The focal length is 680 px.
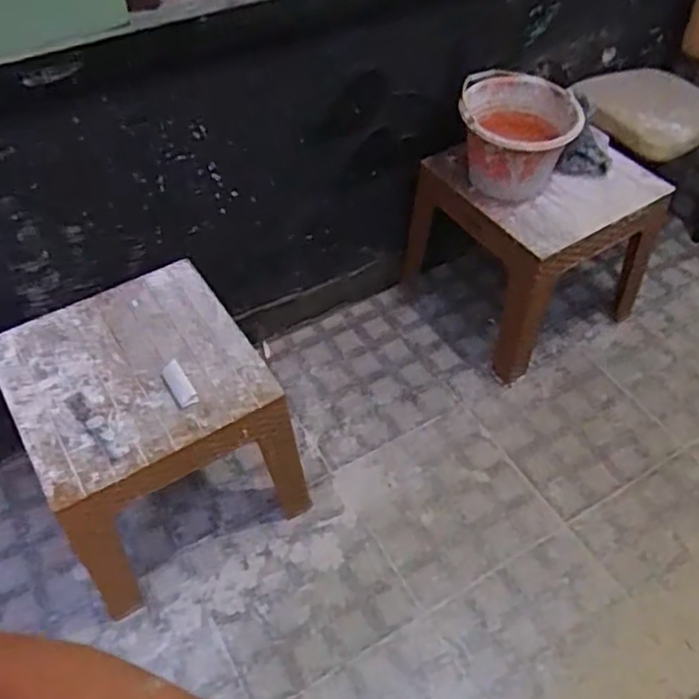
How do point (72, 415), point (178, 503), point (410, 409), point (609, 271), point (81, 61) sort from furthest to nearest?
1. point (609, 271)
2. point (410, 409)
3. point (178, 503)
4. point (72, 415)
5. point (81, 61)

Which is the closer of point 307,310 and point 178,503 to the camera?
point 178,503

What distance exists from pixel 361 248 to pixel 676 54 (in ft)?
3.163

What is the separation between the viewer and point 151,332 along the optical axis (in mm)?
1352

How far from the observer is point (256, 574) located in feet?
4.931

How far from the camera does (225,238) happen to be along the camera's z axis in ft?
5.120

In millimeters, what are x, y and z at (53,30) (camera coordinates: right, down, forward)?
(-438, -473, 1006)

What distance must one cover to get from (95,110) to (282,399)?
609 millimetres

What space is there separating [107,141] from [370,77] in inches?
22.04

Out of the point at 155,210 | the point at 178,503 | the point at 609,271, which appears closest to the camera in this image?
the point at 155,210

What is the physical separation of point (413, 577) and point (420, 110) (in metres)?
1.060

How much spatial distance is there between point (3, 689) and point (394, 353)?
161.5cm

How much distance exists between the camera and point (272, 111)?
4.562 feet

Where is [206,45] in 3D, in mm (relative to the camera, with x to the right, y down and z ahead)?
(-256, -544, 1217)

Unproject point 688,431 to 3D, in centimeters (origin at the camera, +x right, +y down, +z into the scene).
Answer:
(84.3, 20.4, 168.8)

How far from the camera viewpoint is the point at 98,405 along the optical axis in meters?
1.254

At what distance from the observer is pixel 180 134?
4.327ft

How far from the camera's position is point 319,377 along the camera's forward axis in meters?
1.828

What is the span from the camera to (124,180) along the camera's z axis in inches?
52.54

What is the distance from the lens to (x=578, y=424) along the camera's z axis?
5.629 feet

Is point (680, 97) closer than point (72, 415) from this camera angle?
No

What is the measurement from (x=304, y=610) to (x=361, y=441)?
43.1cm

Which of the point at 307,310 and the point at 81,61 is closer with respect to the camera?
the point at 81,61
